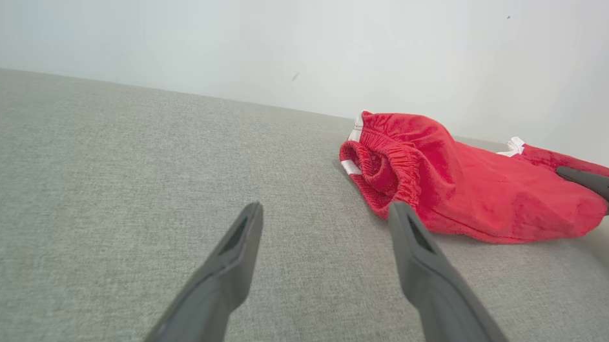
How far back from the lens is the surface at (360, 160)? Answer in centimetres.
Close to 26.0 centimeters.

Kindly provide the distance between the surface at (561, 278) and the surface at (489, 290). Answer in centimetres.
approx 9.1 centimeters

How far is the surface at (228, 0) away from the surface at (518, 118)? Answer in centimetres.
That's roughly 66.3 centimeters.

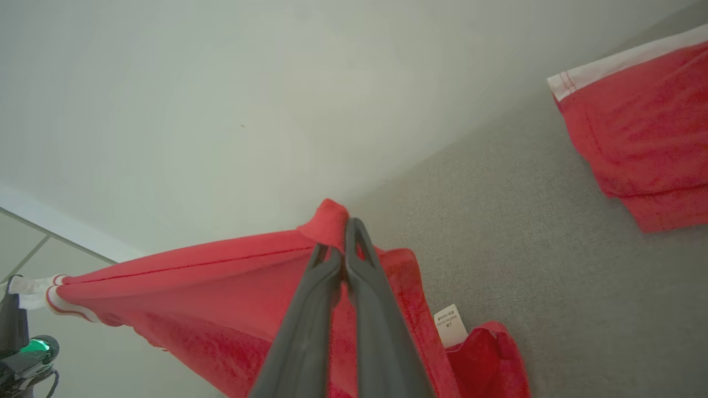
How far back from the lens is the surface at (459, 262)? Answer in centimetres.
Close to 23.0 centimeters.

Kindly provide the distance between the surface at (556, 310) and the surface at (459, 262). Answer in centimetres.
approx 7.3 centimeters

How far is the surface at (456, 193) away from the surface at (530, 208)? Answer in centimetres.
That's roughly 6.7 centimeters.

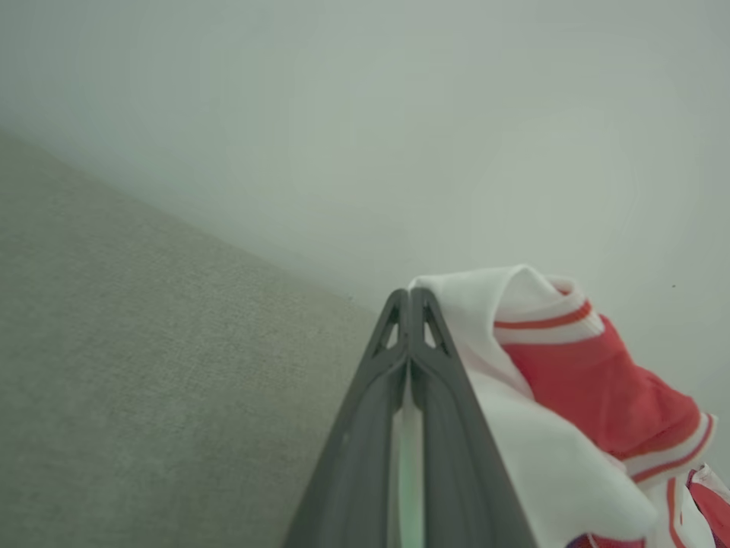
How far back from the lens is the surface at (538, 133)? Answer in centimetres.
Close to 38.2 centimeters.

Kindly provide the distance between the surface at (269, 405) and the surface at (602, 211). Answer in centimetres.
approx 43.8 centimeters

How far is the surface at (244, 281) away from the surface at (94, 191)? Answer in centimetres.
That's roughly 11.1 centimeters.

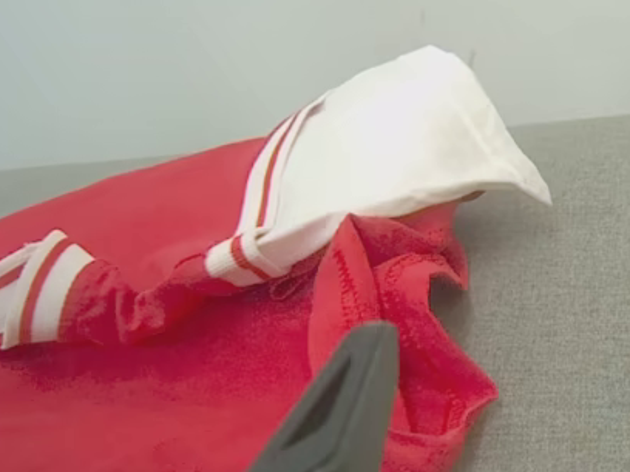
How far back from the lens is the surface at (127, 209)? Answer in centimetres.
Close to 32.4 centimeters.

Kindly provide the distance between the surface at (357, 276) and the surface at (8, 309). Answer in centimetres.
approx 12.0 centimeters

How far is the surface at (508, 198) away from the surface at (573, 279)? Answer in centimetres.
That's roughly 7.6 centimeters.

